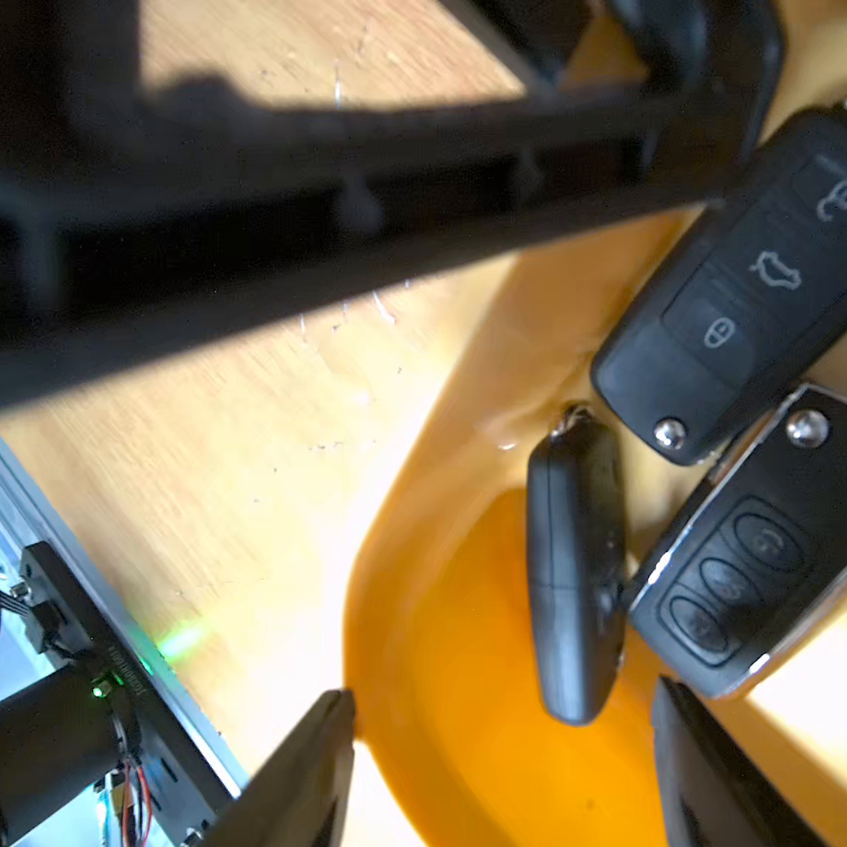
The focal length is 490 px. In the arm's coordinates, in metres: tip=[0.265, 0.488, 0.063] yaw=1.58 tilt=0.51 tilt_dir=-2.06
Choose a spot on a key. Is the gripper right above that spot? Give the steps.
Key: at (574, 562)
Spot straight below the gripper: (530, 653)
Offset right in the image ≈ 0.008 m
Offset up in the image ≈ 0.022 m
Image right, in the arm's axes = (cos(yaw), sin(yaw)) = (cos(1.58), sin(1.58)) = (-0.009, 1.000)
Image up, in the arm's axes = (-sin(yaw), cos(yaw)) = (-1.000, -0.009)
Move = offset right × image right + offset up × image up = 0.008 × (-0.009, 1.000) + 0.022 × (-1.000, -0.009) = (-0.022, 0.008) m
Goal = tip + move = (0.265, 0.488) + (-0.022, 0.008) = (0.243, 0.496) m
Distance to move = √((-0.022)² + 0.008²) = 0.023 m
Lined up (within 0.02 m)? 0.023 ≥ 0.02, so no
